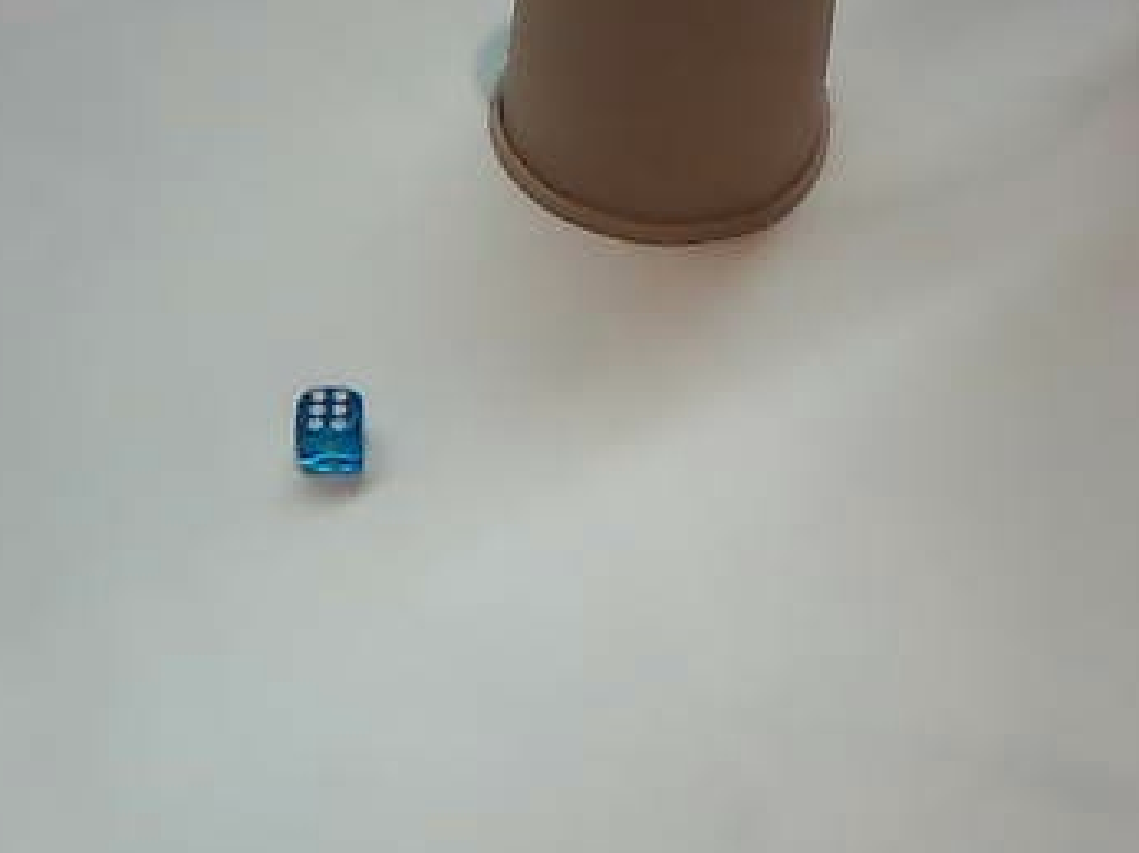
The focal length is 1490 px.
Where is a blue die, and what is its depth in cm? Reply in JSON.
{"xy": [327, 410], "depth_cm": 26.3}
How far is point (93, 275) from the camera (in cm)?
29.3
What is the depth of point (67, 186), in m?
0.31
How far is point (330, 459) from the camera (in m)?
0.26
